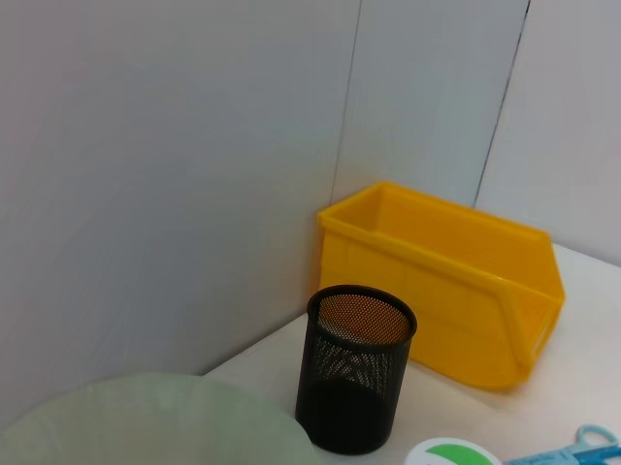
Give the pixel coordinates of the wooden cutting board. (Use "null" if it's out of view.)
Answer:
null
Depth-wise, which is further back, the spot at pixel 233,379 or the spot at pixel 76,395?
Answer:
the spot at pixel 233,379
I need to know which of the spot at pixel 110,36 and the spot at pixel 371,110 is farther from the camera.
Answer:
the spot at pixel 371,110
